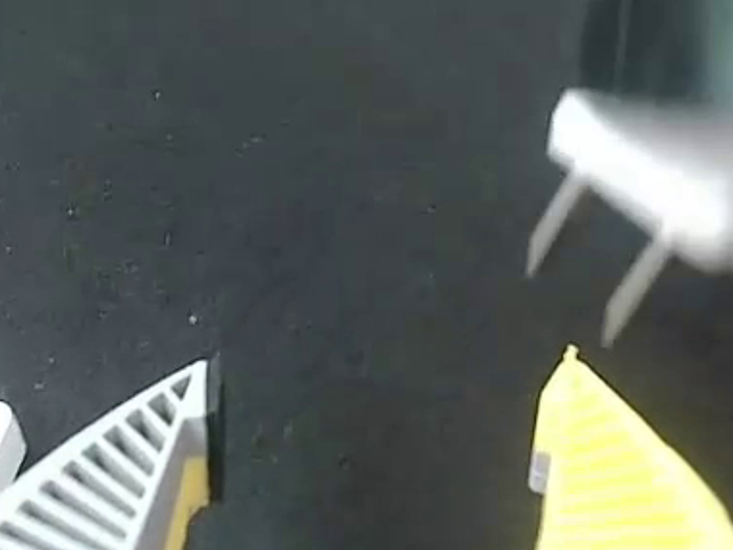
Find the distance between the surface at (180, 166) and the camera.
11 inches.
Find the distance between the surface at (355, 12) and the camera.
13 inches.
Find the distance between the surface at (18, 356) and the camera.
9 inches.
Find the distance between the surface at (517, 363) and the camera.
10 inches.
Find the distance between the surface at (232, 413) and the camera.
9 inches.
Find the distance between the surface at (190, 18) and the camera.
13 inches.
